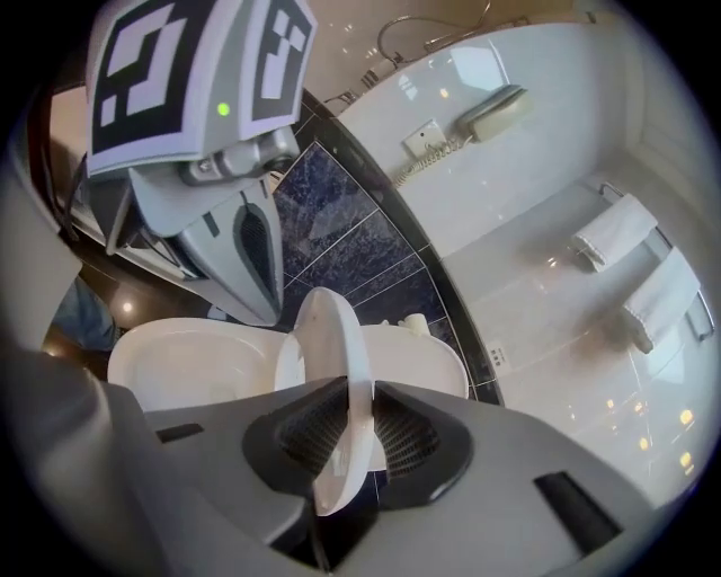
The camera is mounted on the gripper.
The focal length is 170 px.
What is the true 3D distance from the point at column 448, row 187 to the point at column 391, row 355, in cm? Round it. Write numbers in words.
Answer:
Forty-eight centimetres.
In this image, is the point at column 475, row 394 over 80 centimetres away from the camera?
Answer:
No.
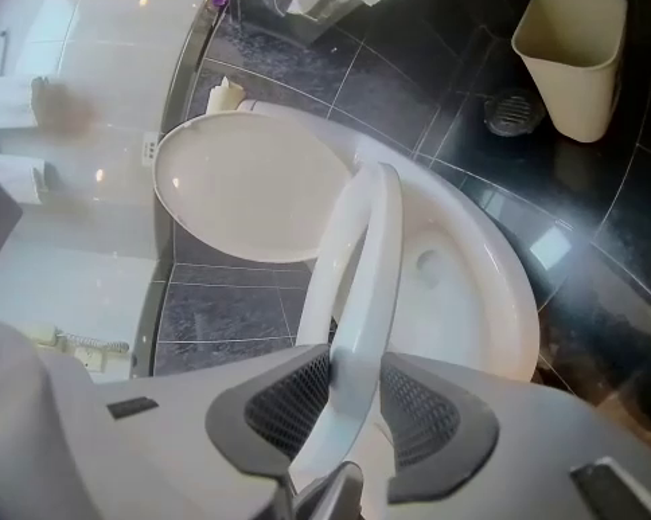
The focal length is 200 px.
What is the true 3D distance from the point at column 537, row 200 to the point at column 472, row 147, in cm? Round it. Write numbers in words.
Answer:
Twenty-nine centimetres.
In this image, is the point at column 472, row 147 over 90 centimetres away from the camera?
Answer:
No.
